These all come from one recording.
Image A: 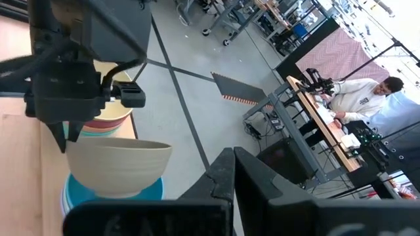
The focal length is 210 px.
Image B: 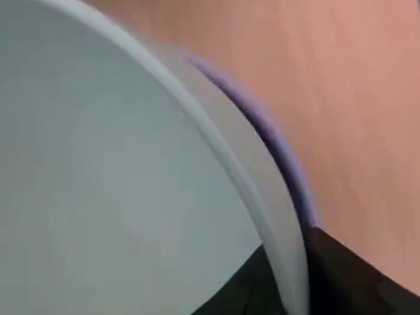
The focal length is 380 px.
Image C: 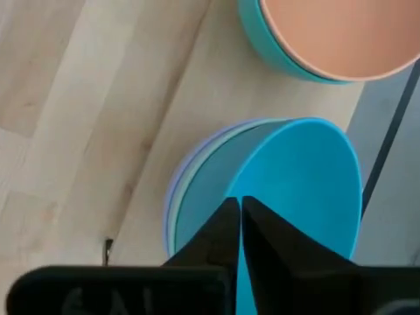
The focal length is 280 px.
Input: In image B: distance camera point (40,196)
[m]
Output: 0.15
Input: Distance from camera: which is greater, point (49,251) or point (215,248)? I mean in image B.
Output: point (49,251)
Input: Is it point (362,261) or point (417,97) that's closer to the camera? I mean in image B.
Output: point (362,261)
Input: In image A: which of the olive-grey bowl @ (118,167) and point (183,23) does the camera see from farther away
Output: point (183,23)
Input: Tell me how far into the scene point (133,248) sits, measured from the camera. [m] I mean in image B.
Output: 0.14
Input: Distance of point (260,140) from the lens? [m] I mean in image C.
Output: 0.16
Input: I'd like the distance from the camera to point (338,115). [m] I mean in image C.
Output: 0.32
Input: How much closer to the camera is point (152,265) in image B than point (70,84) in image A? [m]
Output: 0.07
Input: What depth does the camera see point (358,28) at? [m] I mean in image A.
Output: 4.04
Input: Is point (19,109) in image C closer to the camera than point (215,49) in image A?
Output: yes
